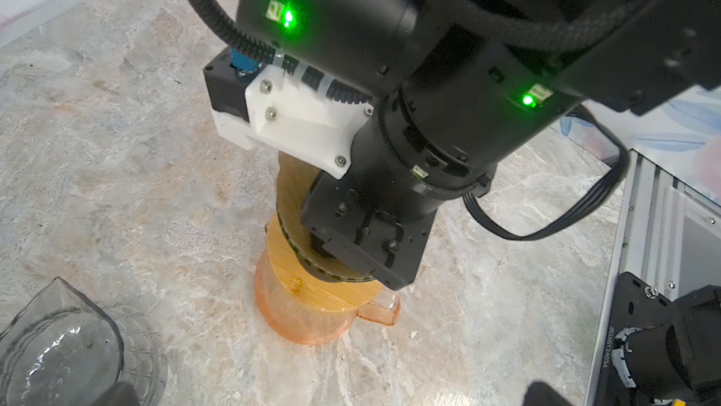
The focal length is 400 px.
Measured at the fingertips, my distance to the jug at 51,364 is 12.9 inches.
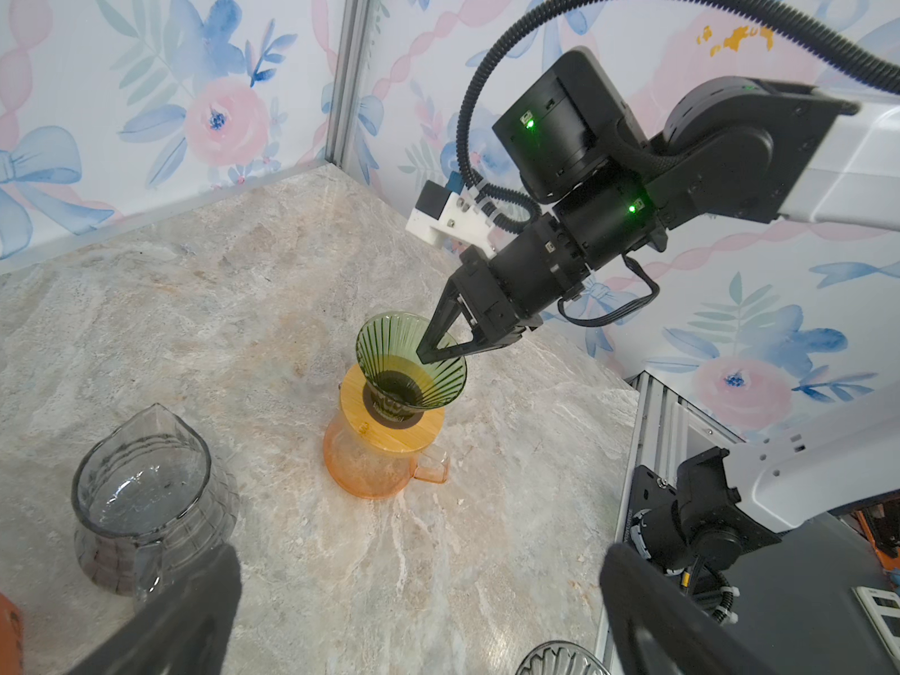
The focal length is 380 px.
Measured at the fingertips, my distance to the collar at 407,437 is 9.5 inches.
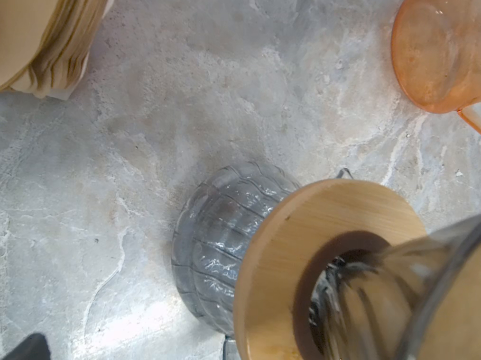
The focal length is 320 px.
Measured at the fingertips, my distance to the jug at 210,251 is 3.4 inches.
